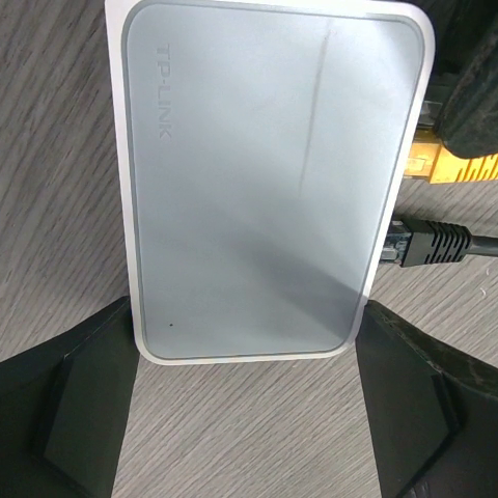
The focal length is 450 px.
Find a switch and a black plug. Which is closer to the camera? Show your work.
Switch: at (260, 176), depth ~ 10.7 cm
Black plug: at (426, 243), depth ~ 13.6 cm
Depths: 10.7 < 13.6
Closer: switch
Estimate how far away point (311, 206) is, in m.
0.11
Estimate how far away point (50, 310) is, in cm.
14.8
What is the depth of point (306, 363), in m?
0.18
